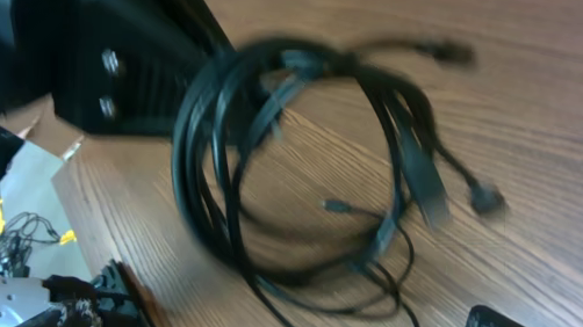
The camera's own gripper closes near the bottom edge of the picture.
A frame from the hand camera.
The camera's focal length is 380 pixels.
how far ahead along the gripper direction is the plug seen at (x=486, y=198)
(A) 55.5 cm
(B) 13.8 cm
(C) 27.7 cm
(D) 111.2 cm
C
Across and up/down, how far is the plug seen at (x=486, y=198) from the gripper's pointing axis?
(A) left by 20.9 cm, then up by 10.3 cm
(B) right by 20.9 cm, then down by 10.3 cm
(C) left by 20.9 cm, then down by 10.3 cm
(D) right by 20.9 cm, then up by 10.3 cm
B
